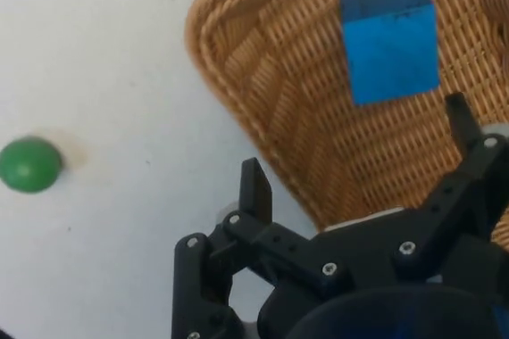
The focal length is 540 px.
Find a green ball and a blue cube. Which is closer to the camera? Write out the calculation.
Green ball: pixel (29, 165), depth ≈ 40.7 cm
Blue cube: pixel (389, 45), depth ≈ 29.7 cm
Comparison: 29.7 < 40.7
Closer: blue cube
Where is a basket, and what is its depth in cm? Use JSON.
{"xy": [268, 99], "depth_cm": 35.0}
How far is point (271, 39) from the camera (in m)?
0.354
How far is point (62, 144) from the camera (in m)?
0.435
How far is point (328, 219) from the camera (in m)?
0.388
